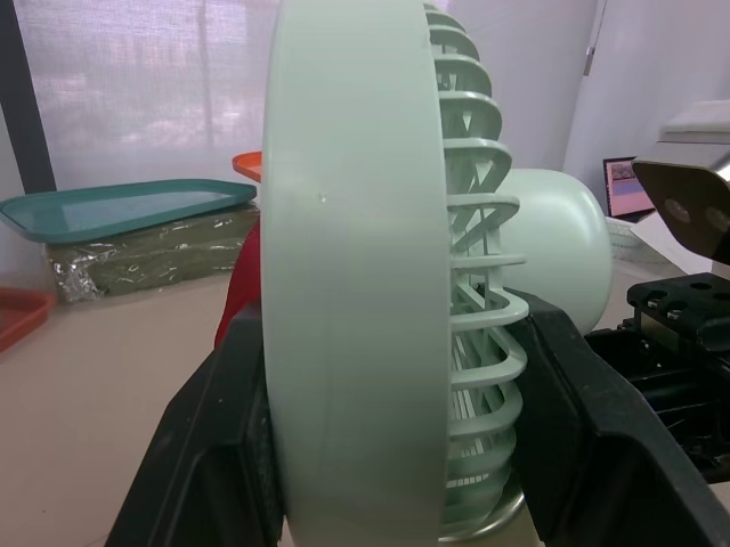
In this picture, how far from the camera is pixel (290, 465)?
A) 38 mm B) 63 mm
Answer: B
How far apart are pixel (290, 465) and pixel (496, 483) in real space, point to point?
A) 34 mm B) 21 mm
Answer: A
How far does the camera sit from pixel (496, 483)?
A) 33 mm B) 72 mm
Answer: B
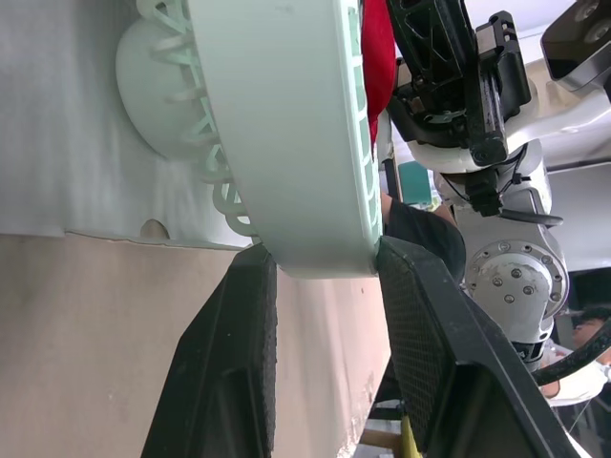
In this picture, how far from the camera is pixel (293, 412)?
A) 422 mm B) 236 mm
Answer: B
How far apart are pixel (299, 69) and pixel (66, 195) in real space, point to point?
A) 167 mm B) 84 mm
Answer: B
How far does the camera sit from pixel (465, 175)?
A) 362 mm B) 634 mm C) 118 mm D) 206 mm
Answer: D
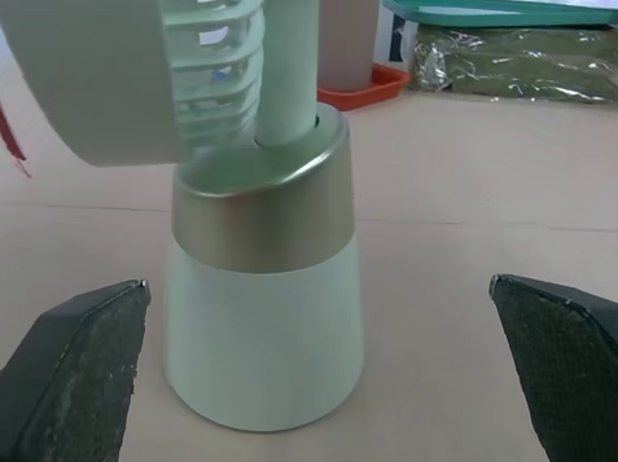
In this picture, how far from the camera is pixel (21, 4)?
A) 79 mm B) 36 mm C) 173 mm
Answer: A
How far apart are pixel (438, 224) and pixel (319, 192) in real space, point to point?
A) 125 mm B) 184 mm
Answer: B
How far does the camera sit from pixel (319, 192)?
A) 106 mm B) 154 mm
Answer: B
